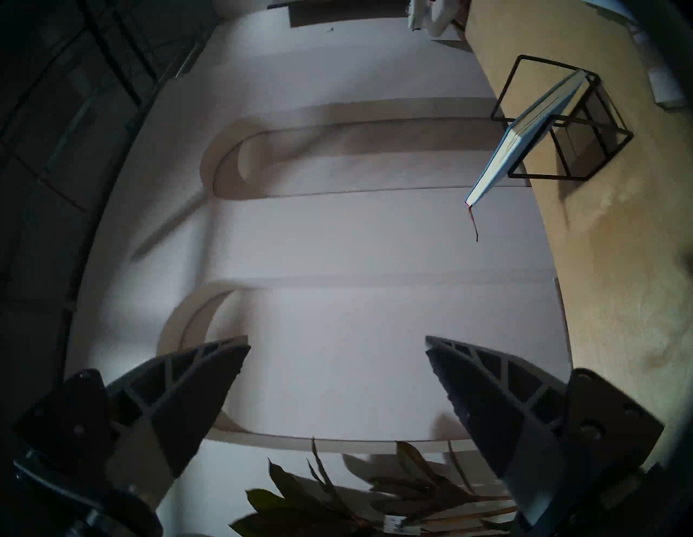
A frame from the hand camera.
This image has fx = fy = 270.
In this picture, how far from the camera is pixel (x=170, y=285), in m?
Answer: 1.40
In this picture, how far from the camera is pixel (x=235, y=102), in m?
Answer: 1.93
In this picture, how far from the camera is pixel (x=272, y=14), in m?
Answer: 2.91
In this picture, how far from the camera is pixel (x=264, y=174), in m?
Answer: 1.86
